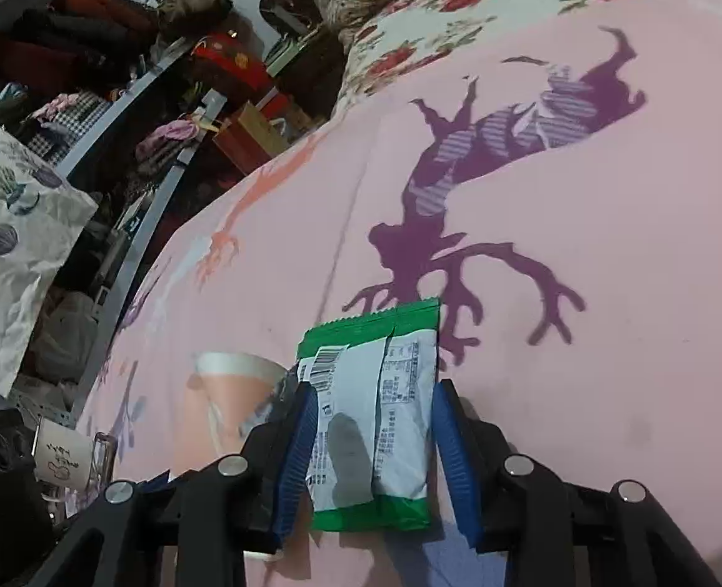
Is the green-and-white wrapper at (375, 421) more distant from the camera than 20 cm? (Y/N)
N
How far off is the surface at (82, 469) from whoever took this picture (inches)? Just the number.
14.8
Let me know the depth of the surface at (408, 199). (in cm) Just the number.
20.3
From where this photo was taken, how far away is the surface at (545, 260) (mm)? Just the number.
128
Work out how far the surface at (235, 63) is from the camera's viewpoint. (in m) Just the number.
1.674
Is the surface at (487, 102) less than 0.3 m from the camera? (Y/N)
Y
